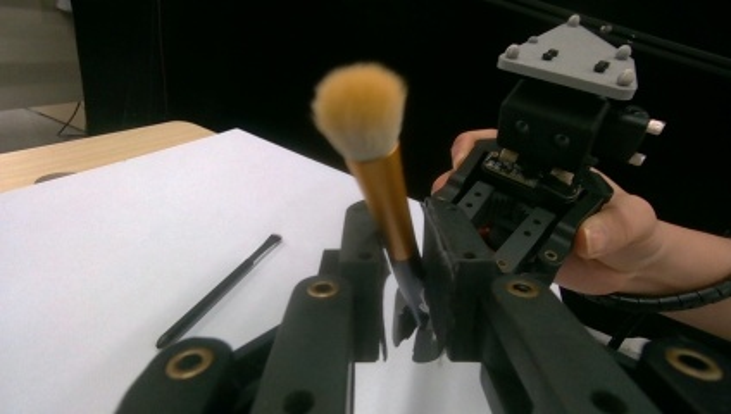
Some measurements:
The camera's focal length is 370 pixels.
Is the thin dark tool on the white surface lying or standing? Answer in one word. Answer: Lying
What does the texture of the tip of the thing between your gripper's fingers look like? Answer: It looks soft and fluffy, with many fine bristles.
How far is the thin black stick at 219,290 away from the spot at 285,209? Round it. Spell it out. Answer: six inches
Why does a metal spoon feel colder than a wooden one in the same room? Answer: Metal conducts heat away from your hand faster than wood does.
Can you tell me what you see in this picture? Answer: A gripper holds a makeup brush with fluffy bristles over a white surface where a thin dark tool lies, while a person's hand grips a second black device on the right.
